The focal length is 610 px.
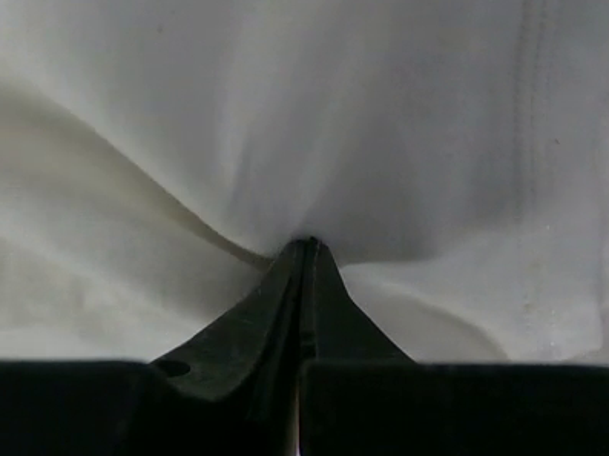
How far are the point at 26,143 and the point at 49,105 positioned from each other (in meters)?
0.012

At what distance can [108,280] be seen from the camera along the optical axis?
149 millimetres

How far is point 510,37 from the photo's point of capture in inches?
4.48

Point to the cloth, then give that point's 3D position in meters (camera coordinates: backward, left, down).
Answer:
(287, 49), at (-0.116, 0.003, -0.035)

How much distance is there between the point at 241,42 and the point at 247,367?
0.216 ft

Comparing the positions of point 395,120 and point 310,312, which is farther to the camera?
point 395,120

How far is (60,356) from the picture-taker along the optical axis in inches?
6.84

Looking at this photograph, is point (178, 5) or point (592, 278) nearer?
point (178, 5)

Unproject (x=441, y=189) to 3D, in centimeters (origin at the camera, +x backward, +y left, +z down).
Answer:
(-13.6, -3.1, -0.9)

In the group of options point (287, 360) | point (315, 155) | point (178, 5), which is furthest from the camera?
point (315, 155)

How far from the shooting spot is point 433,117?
0.125 meters

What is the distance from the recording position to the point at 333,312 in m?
0.100

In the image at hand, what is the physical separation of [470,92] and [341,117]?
27 millimetres

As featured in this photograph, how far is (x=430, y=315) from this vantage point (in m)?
0.162

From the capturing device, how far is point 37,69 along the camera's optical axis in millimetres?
117

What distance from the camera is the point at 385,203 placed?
0.139m

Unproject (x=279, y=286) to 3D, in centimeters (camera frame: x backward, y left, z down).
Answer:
(-11.3, 0.4, 1.1)

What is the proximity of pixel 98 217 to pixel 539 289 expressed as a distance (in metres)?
0.110
